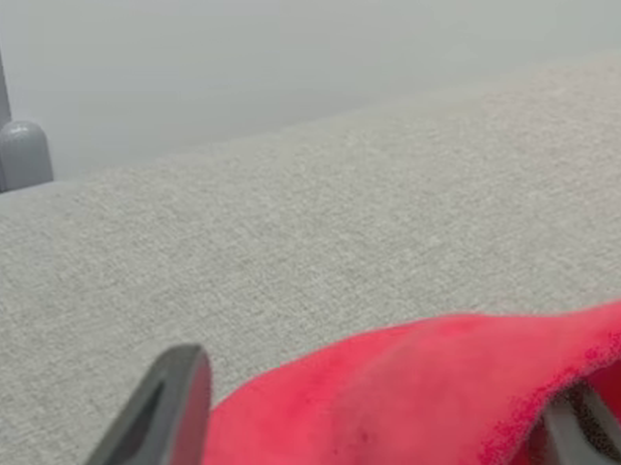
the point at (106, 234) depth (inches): 12.0
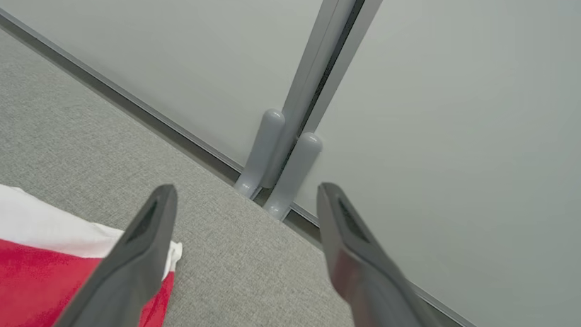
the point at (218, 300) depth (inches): 8.3
